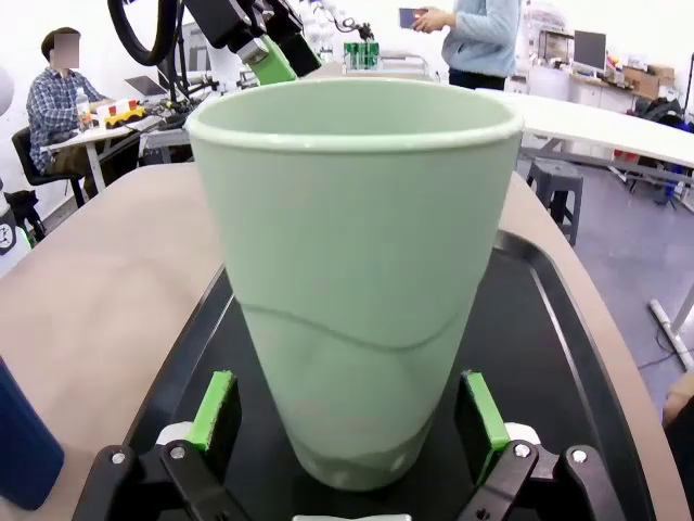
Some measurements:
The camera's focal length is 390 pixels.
[INFO] the upright mint-green tumbler at [359, 272] distance from viewpoint: 0.08 metres
[INFO] depth reading for the spot at pixel [470, 274]: 0.09 metres
[INFO] depth order the spot at pixel [311, 207] vs the spot at pixel [531, 380] - farther: the spot at pixel [531, 380]
[INFO] distance from camera to the spot at pixel [264, 422]: 0.20 metres
[INFO] farthest of the spot at pixel [653, 183] and the spot at pixel [605, 49]: the spot at pixel [653, 183]
[INFO] lens-to-spot at pixel [71, 205] distance: 2.67 metres
